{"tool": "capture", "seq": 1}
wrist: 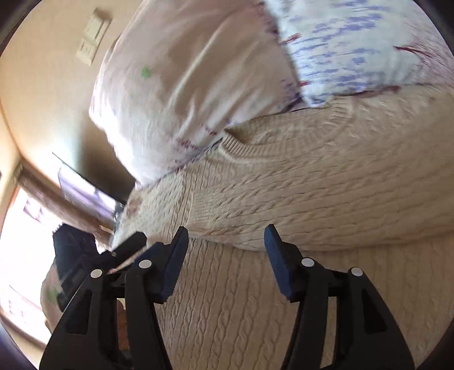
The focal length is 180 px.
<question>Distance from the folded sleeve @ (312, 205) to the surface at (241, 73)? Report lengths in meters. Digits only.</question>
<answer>0.201</answer>
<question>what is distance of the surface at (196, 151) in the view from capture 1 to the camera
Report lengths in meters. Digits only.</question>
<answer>0.349</answer>
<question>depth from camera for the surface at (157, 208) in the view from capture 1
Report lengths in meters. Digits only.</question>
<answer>0.381</answer>
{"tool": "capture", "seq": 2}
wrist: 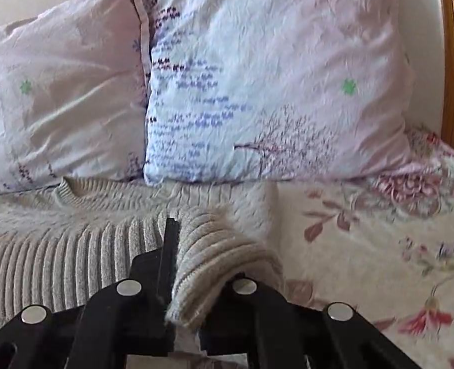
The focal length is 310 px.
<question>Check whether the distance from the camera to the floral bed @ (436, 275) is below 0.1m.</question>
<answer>No</answer>
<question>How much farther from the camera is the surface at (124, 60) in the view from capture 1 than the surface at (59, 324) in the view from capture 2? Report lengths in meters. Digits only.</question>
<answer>0.142</answer>
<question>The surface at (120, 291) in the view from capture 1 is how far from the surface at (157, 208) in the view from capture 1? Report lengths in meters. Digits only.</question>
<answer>0.339</answer>
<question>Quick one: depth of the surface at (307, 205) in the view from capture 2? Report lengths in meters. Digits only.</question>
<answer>0.402</answer>
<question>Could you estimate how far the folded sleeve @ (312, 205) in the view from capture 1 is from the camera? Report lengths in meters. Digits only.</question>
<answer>0.150</answer>
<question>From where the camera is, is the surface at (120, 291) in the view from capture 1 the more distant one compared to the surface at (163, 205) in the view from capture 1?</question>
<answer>No</answer>
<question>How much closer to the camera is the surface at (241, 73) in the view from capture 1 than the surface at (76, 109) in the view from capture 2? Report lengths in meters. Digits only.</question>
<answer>0.224</answer>
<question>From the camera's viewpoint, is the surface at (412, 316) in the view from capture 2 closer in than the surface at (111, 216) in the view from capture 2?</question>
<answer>Yes</answer>
